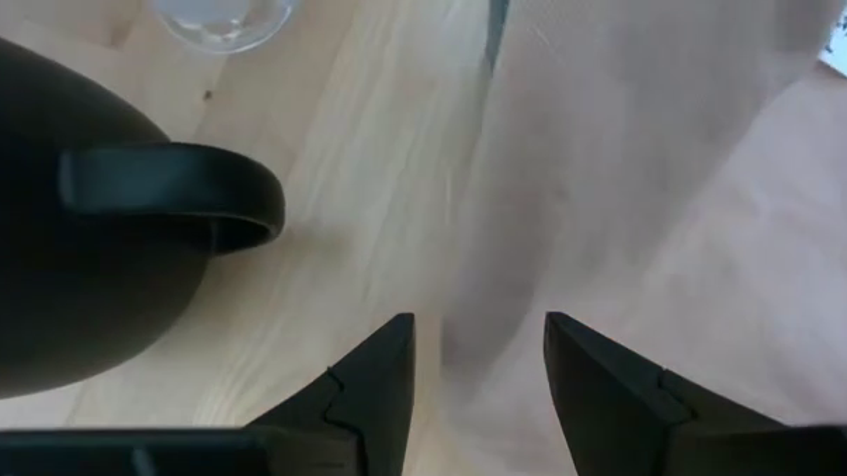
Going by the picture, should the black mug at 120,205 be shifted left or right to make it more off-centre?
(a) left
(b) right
a
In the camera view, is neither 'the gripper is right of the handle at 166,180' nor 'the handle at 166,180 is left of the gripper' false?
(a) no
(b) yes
b
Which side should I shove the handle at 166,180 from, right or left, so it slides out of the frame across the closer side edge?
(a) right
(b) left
a
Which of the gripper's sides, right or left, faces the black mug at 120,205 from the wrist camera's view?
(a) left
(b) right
a
